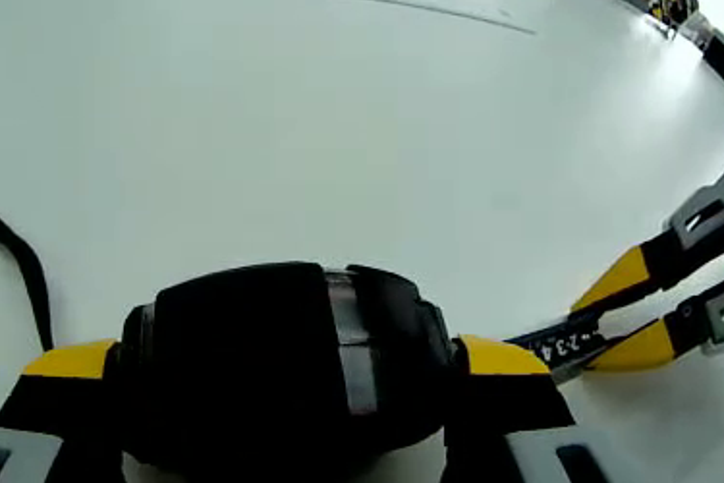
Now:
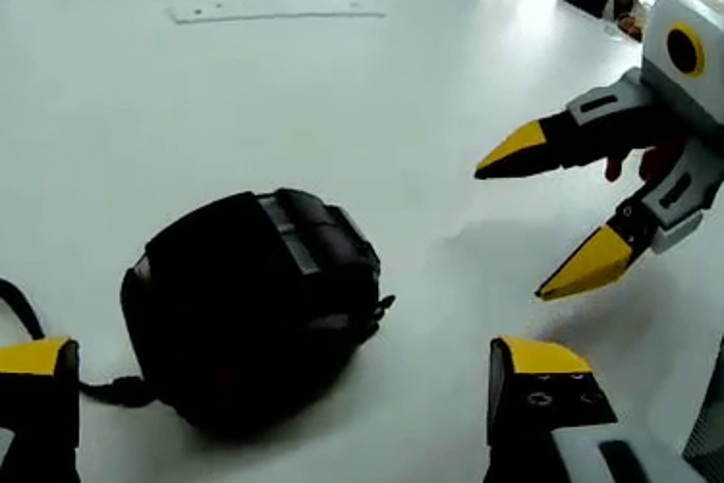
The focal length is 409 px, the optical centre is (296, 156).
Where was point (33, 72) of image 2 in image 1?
[142, 13]
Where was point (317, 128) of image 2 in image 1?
[438, 149]
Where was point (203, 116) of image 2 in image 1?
[314, 104]
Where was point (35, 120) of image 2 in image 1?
[128, 66]
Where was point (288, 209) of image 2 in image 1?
[369, 303]
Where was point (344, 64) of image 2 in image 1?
[483, 80]
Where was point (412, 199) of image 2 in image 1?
[519, 264]
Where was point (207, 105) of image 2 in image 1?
[322, 91]
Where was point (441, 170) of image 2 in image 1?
[558, 235]
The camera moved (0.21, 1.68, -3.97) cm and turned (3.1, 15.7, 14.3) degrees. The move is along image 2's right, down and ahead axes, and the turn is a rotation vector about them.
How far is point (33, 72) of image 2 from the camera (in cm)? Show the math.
Same point in image 1: (142, 13)
Lens distortion: too large to triangulate
Depth by eye ≈ 31.4 cm
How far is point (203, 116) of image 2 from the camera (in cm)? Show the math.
Same point in image 1: (314, 104)
Lens distortion: small
With the camera's turn undone = (314, 104) rotated by (-3.1, -15.7, -14.3) degrees = (190, 136)
Disparity in y = 136 - 116 = 20 px
Pixels from centre = 136 - 156 = -20 px
Depth = (focal length × move down - pixels from centre × move ahead) / disparity = (409 × 1.68 - (-20) × (-3.97)) / 20 = (687.12 - 79.4) / 20 = 607.72 / 20 = 30.4 cm
